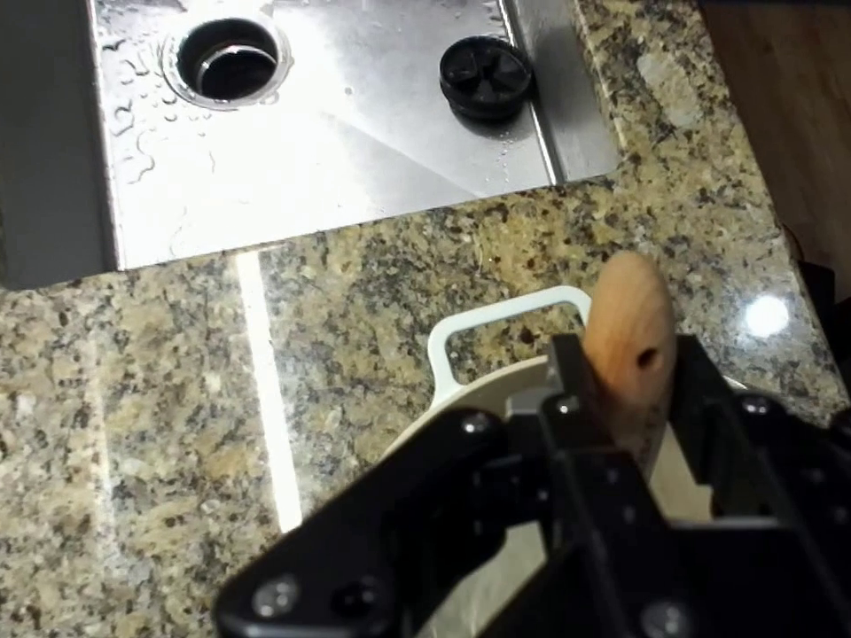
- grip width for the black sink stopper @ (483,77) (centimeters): 8.4
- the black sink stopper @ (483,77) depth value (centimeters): 59.6
